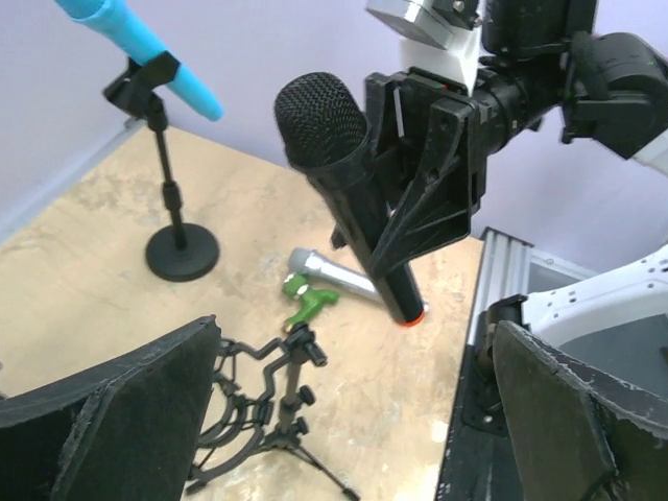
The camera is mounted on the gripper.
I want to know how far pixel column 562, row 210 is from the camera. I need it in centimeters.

77.2 centimeters

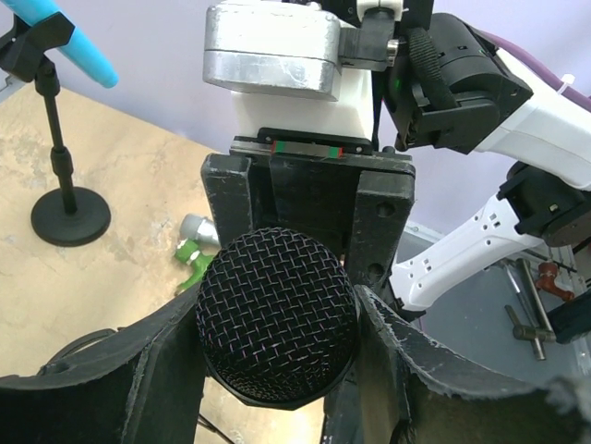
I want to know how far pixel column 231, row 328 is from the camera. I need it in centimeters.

11.0 centimeters

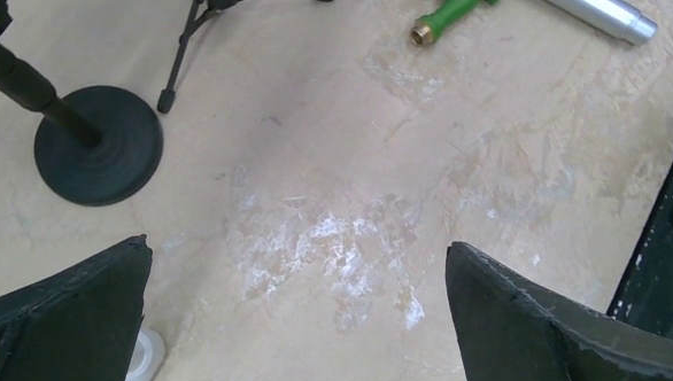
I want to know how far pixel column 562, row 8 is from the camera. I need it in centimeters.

48.7 centimeters

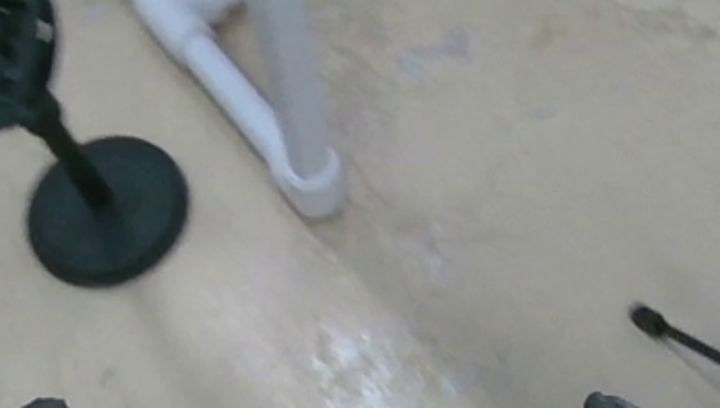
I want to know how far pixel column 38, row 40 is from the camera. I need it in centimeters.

35.1 centimeters

